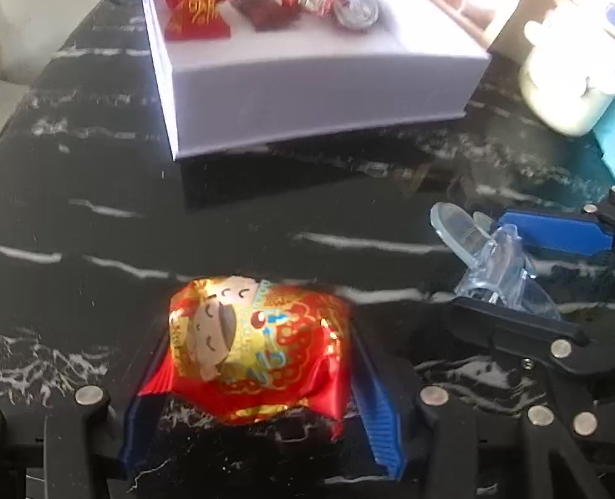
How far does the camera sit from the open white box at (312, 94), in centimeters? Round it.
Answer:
20 centimeters
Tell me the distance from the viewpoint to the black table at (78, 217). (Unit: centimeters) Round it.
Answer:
17 centimeters
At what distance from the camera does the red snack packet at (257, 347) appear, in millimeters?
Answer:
94 millimeters
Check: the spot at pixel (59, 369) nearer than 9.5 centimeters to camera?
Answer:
nope
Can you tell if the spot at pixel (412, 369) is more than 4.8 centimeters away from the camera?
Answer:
yep
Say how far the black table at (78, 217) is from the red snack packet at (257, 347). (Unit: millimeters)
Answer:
138 millimeters
